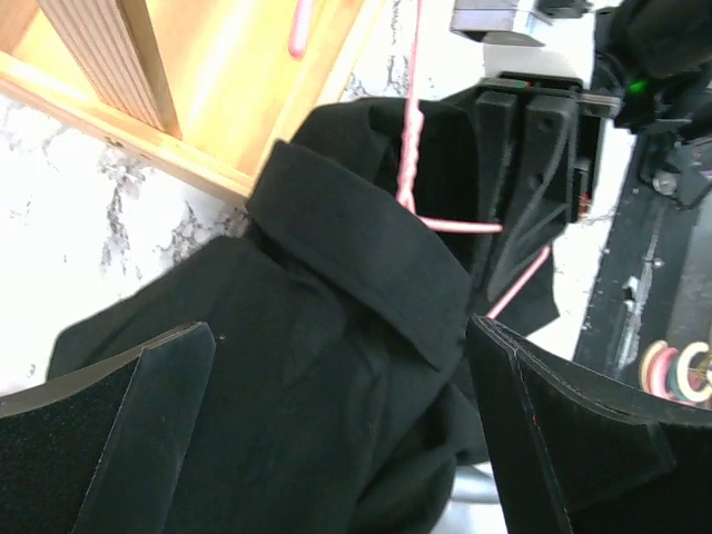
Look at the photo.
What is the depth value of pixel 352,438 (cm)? 17.9 cm
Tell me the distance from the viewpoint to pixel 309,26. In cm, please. 37.3 cm
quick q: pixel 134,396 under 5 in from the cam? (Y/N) Y
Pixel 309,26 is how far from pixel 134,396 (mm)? 367 mm
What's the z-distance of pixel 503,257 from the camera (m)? 0.271 m
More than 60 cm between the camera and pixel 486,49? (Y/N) N
